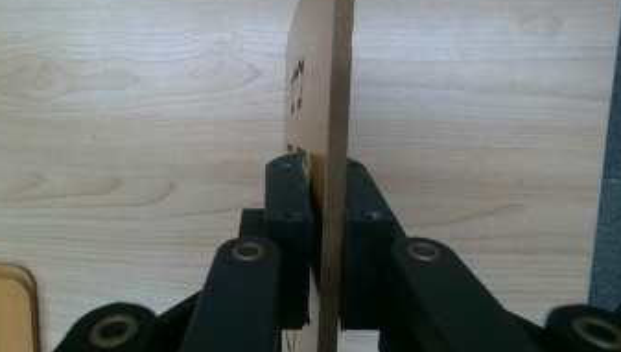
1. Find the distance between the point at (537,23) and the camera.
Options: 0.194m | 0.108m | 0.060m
0.194m
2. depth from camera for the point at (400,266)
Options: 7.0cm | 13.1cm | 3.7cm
7.0cm
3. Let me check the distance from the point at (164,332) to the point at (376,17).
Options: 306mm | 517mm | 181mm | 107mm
181mm
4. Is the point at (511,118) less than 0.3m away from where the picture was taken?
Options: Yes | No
Yes
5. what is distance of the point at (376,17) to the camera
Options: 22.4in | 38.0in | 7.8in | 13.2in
7.8in
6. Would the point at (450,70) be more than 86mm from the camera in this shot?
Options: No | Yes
Yes
